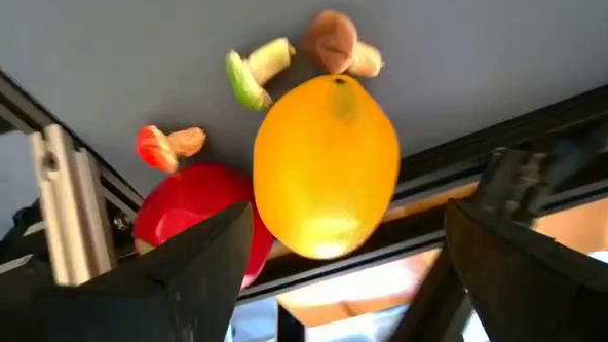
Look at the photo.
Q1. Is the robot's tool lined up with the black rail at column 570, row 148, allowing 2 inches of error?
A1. No.

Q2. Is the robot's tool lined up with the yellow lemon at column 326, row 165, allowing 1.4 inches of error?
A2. Yes.

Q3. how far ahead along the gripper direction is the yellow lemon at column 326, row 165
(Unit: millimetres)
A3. 7 millimetres.

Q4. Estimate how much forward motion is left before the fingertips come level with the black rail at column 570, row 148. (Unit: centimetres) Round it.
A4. 5 centimetres.

